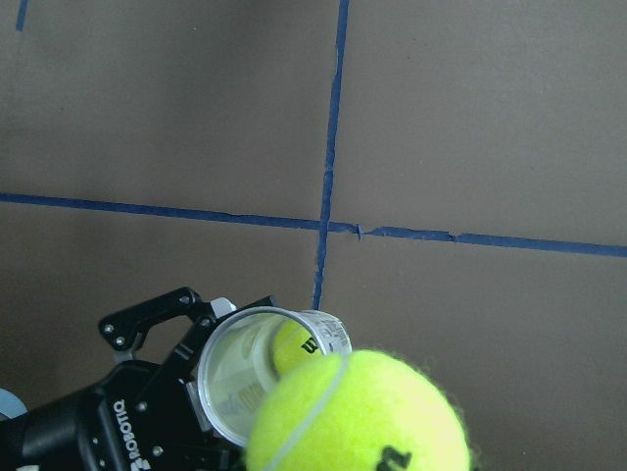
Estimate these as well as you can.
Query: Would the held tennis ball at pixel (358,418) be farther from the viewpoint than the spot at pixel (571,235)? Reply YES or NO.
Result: NO
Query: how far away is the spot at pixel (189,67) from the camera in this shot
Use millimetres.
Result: 515 mm
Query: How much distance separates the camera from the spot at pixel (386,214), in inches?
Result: 18.3 in
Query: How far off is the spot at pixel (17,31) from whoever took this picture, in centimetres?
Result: 55.2 cm
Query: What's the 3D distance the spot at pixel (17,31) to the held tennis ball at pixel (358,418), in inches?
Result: 24.6 in
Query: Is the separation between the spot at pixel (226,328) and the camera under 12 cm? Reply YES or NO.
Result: NO
